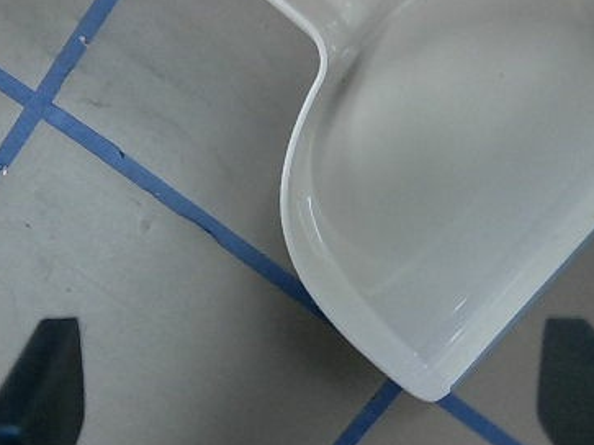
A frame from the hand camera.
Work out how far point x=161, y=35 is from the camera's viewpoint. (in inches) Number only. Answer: 14.7
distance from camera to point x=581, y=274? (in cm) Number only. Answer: 39.8
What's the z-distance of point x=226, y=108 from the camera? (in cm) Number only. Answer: 38.1
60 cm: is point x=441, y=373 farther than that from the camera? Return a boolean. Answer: False
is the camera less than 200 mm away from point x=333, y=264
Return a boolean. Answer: False
